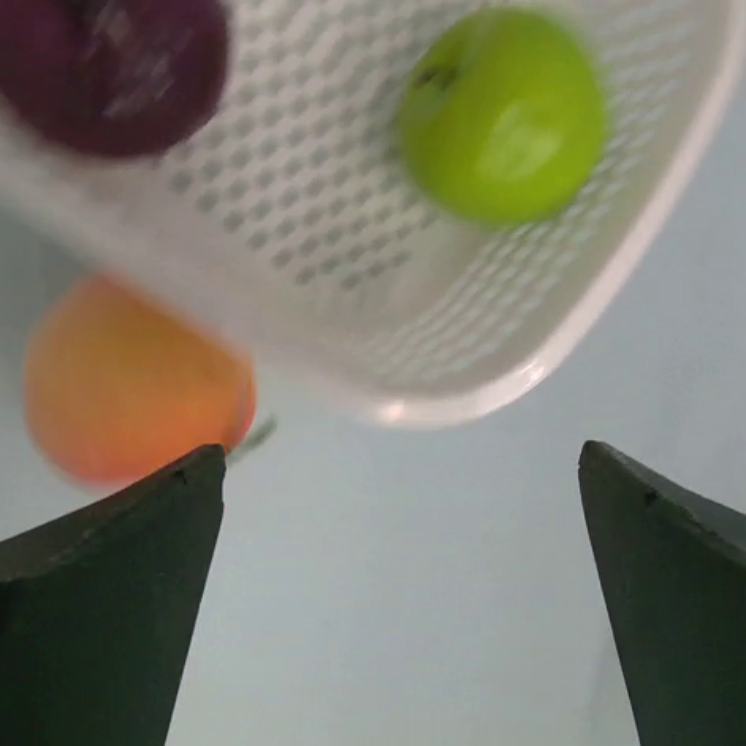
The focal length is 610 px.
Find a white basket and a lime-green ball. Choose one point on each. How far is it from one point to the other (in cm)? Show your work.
White basket: at (371, 268), depth: about 26.4 cm
Lime-green ball: at (501, 113), depth: about 20.2 cm
Difference across the image: about 6.2 cm
Depth difference = 26.4 - 20.2 = 6.2 cm
Total distance = sqrt(difference across the image^2 + depth difference^2) = sqrt(6.2^2 + 6.2^2) = 8.8 cm
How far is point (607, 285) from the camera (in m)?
0.21
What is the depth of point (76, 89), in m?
0.17
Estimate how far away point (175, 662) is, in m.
0.12
